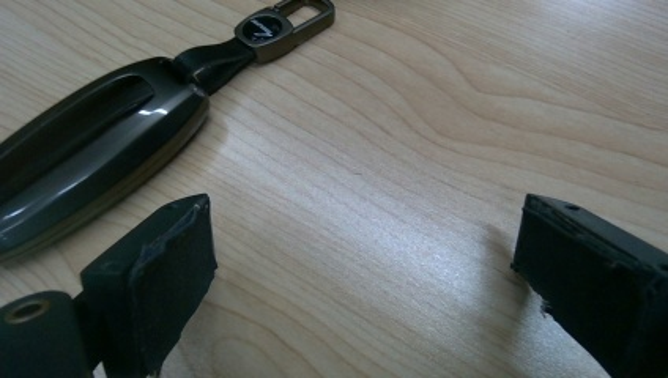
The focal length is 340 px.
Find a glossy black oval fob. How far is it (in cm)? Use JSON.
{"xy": [92, 148], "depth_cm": 10.7}
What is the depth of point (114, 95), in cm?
11.5
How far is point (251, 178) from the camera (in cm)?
11.9
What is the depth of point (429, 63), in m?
0.135
